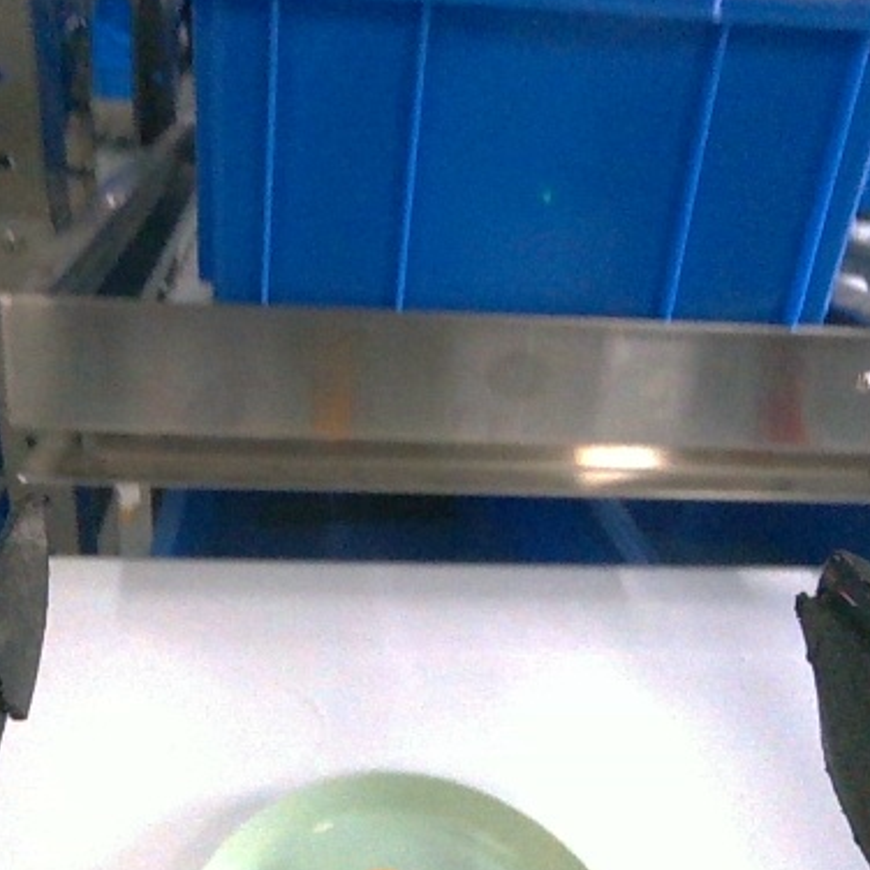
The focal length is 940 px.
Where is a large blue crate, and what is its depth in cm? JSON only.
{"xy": [503, 139], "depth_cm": 43.2}
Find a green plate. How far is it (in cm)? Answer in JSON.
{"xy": [482, 866], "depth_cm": 38.7}
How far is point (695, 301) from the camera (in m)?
0.468
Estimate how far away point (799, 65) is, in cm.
42.2
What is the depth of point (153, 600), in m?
0.515
